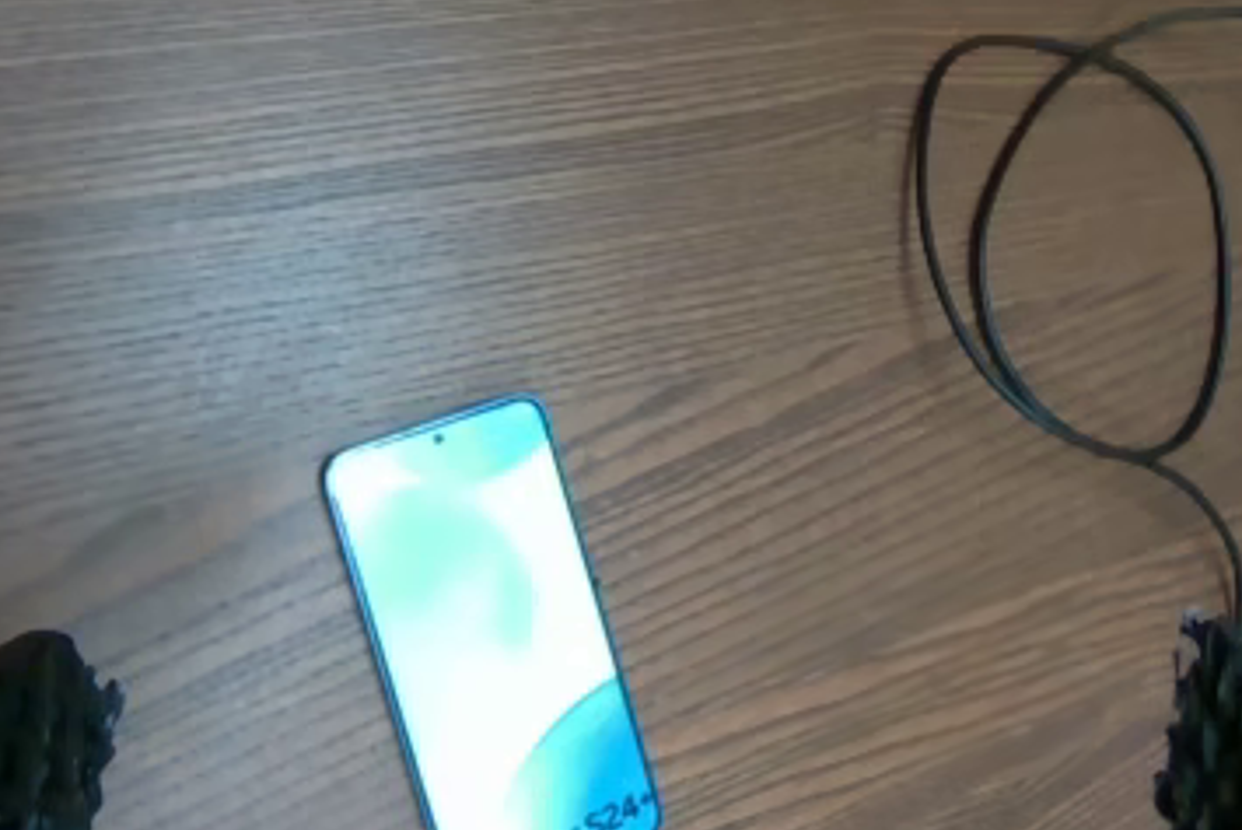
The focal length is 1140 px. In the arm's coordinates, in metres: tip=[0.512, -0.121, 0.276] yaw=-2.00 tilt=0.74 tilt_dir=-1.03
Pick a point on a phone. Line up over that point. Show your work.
Phone: pixel (446, 495)
Going straight down, the gripper lands at: (211, 512)
Error right in the image ≈ 0.070 m
Error up in the image ≈ 0.004 m
Image right, in the arm's axes = (cos(yaw), sin(yaw)) = (cos(-2.00), sin(-2.00)) = (-0.416, -0.909)
Image up, in the arm's axes = (-sin(yaw), cos(yaw)) = (0.909, -0.416)
Move = error right × image right + error up × image up = 0.070 × (-0.416, -0.909) + 0.004 × (0.909, -0.416) = (-0.025, -0.065) m
Goal = tip + move = (0.512, -0.121) + (-0.025, -0.065) = (0.487, -0.186) m
Length of the move = √((-0.025)² + (-0.065)²) = 0.070 m
Lined up before moving (within 0.02 m)? 0.070 ≥ 0.02, so no
